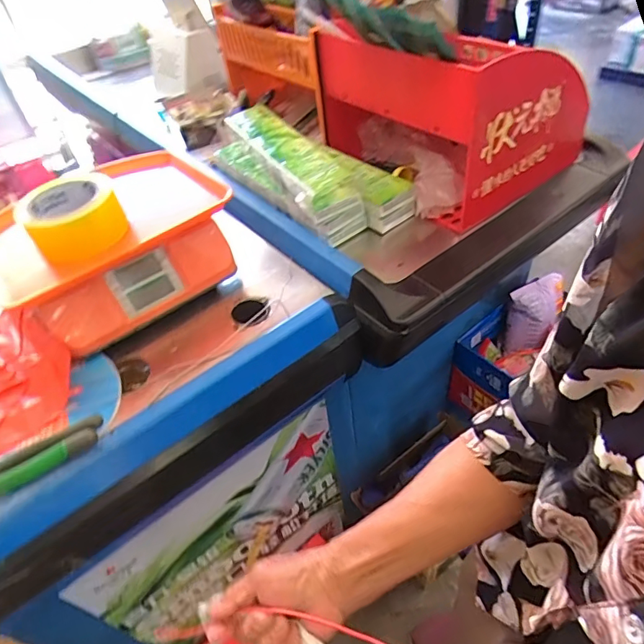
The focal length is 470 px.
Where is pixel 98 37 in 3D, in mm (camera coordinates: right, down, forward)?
(-780, -993, 1674)

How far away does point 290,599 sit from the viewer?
38.1 cm

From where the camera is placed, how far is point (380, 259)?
0.74 metres

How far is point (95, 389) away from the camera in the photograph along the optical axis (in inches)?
22.43

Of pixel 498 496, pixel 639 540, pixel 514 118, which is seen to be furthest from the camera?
pixel 514 118

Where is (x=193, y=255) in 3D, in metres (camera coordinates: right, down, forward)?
(-0.171, -0.089, 0.635)

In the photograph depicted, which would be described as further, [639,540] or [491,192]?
[491,192]

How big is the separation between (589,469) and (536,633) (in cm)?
18.9

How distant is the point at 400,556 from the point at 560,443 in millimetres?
180

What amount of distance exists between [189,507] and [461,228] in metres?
0.56

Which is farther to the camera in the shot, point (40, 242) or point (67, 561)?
point (40, 242)

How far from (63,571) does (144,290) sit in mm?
322

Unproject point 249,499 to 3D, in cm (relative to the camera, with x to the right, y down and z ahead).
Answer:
(-11.5, 28.1, 75.2)

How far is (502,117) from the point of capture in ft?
1.97

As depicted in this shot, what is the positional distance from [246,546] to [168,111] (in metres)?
0.88

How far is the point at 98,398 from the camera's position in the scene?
0.56 metres

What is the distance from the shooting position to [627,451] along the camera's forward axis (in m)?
0.21

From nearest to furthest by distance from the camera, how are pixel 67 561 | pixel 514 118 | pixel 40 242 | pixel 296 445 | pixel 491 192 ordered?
pixel 67 561 → pixel 40 242 → pixel 514 118 → pixel 491 192 → pixel 296 445

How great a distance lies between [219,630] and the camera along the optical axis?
1.292 feet

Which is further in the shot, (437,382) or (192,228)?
(437,382)

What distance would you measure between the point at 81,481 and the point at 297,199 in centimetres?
42.3

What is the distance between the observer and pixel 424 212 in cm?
70.8

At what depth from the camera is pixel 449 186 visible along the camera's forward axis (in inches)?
28.66
